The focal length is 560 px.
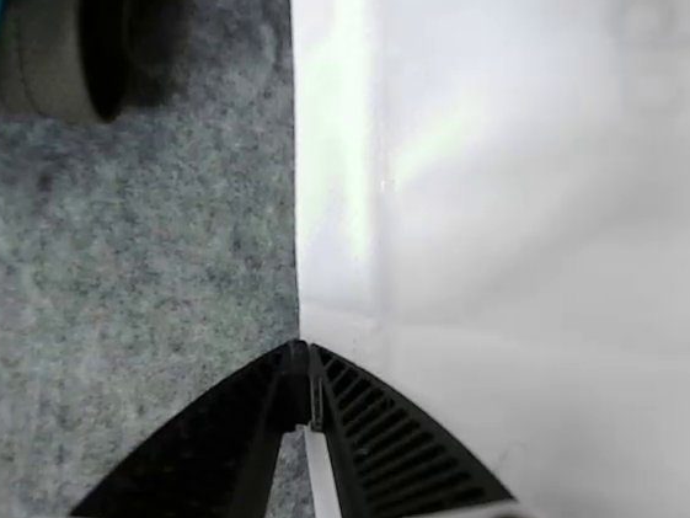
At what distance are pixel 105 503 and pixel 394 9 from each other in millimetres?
108

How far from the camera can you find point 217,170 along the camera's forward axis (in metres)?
0.125

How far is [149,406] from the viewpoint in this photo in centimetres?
13.1

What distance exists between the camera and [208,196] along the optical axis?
0.413 ft

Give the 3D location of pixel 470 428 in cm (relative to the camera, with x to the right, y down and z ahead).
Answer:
(2.9, 3.9, 13.0)

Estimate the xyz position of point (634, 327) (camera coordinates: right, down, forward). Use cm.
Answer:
(6.4, 1.5, 12.7)

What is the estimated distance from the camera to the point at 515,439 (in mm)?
130

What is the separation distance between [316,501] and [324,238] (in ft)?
0.208

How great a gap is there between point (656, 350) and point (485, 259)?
0.043 metres

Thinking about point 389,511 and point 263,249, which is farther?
point 263,249

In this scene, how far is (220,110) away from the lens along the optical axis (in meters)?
0.124

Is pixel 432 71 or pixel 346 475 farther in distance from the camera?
pixel 432 71

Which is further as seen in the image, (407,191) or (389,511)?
(407,191)

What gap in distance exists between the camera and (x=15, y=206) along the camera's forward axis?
125 mm

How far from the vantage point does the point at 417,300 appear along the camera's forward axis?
0.126 metres

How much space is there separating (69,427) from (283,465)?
0.170ft

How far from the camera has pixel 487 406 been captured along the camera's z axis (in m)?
0.129

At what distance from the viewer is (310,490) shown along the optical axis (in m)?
0.134

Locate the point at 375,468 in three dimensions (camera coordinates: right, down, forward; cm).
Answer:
(0.5, 3.4, 9.0)

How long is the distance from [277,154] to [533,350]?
2.85 inches

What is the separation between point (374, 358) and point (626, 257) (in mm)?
60
